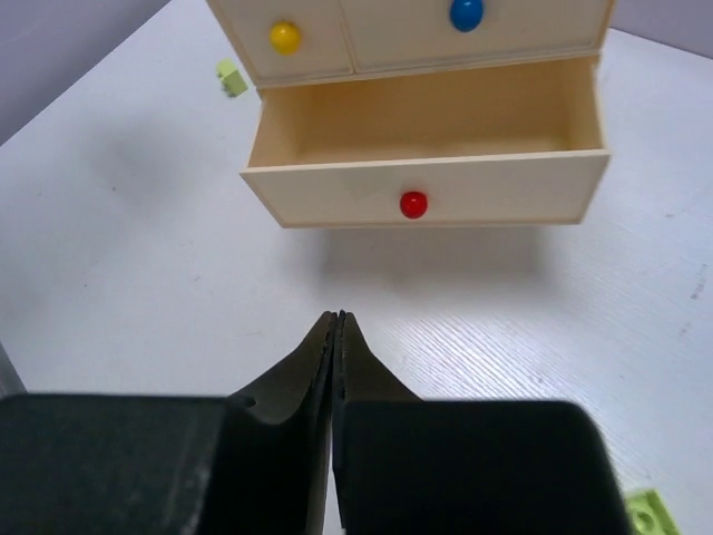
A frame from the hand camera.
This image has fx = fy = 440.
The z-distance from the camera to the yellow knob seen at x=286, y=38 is 11 in.
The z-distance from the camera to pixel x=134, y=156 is 22 in.
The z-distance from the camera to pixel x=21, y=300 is 20 in.
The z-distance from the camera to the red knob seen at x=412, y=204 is 11 in.
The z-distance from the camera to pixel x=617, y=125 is 16 in.
